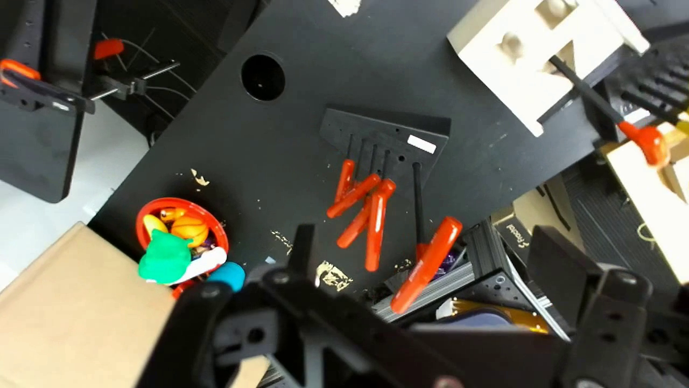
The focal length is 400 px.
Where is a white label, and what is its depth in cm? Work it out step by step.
Pixel: (417, 141)
Opposite edges: (408, 138), (435, 150)
Span in the image = √((435 − 408)² + (150 − 138)²) = 30 px
Real span ≈ 4.5 cm
Distance = focal length × real span / span in the image = 400 × 4.5 / 30 = 60.0 cm
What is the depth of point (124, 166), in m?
1.334
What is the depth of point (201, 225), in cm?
71.9
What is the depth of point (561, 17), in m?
0.416
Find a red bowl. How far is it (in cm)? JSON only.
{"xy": [159, 203], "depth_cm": 71.9}
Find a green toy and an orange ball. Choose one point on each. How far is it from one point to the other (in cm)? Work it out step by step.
Green toy: at (166, 260), depth ≈ 66.7 cm
Orange ball: at (190, 228), depth ≈ 70.7 cm
Difference across the image ≈ 5.7 cm
Depth difference = 70.7 − 66.7 = 4.0 cm
Distance = √(difference across the image² + depth difference²) = √(5.7² + 4.0²) = 7.0 cm
